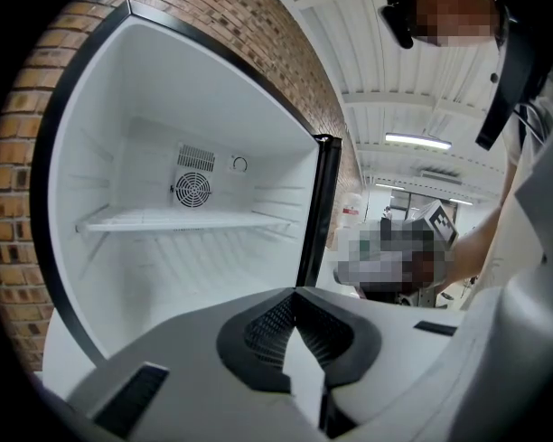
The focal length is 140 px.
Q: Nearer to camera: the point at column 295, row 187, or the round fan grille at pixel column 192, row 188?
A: The round fan grille at pixel column 192, row 188
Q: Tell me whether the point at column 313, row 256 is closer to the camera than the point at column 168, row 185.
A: No
